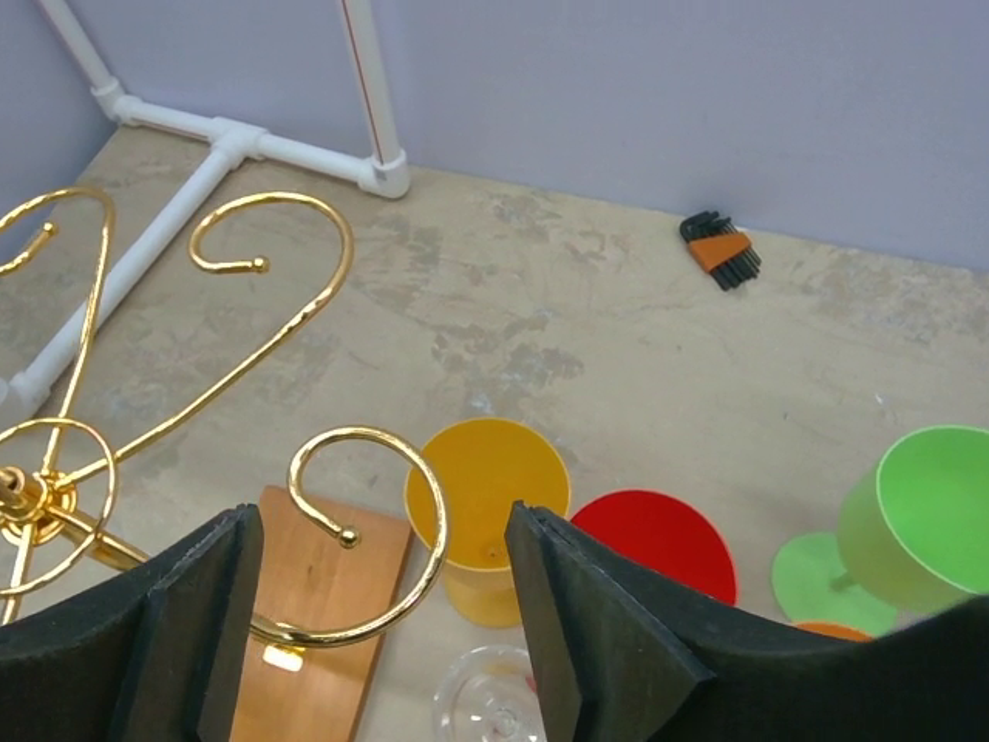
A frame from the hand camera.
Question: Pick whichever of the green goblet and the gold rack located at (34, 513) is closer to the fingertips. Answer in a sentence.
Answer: For the green goblet versus the gold rack, the item nearer the tool tip is the gold rack.

